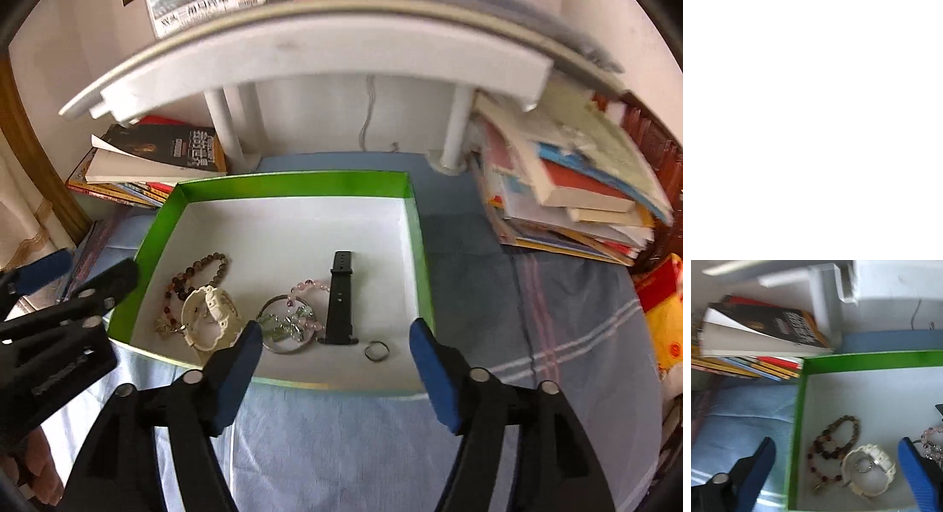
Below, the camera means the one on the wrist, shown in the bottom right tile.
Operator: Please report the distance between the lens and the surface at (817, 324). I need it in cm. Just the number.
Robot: 37.0
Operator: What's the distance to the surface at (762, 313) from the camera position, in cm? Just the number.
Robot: 34.6
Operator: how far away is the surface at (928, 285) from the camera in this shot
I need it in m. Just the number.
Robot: 0.092
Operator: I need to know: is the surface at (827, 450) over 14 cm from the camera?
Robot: yep
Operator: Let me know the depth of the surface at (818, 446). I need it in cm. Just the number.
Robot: 25.8
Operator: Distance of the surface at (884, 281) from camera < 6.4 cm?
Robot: nope
